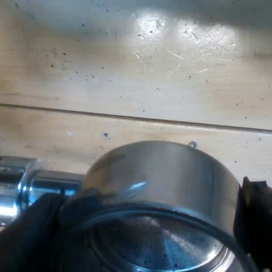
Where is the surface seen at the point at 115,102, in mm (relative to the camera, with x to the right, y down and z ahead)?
(-15, -24, 245)

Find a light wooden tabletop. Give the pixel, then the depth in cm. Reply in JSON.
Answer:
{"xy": [150, 68], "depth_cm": 21.6}

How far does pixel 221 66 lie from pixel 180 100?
3.6 cm

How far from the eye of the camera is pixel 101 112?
256mm

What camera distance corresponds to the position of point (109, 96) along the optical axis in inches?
9.62

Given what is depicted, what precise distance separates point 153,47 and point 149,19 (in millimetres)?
17

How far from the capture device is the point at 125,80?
230 mm

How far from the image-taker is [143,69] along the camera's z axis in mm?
220

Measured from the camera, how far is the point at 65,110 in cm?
27.2

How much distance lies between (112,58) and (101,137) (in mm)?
70

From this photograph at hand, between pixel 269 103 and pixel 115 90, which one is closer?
pixel 269 103

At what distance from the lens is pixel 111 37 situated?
21.7 cm

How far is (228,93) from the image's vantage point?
0.20 m

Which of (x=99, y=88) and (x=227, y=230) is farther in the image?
(x=99, y=88)

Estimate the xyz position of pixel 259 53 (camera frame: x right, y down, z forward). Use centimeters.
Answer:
(6.5, -4.3, 18.2)

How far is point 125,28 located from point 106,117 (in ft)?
0.23

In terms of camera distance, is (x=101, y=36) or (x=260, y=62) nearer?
(x=260, y=62)

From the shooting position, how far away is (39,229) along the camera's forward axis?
85 mm
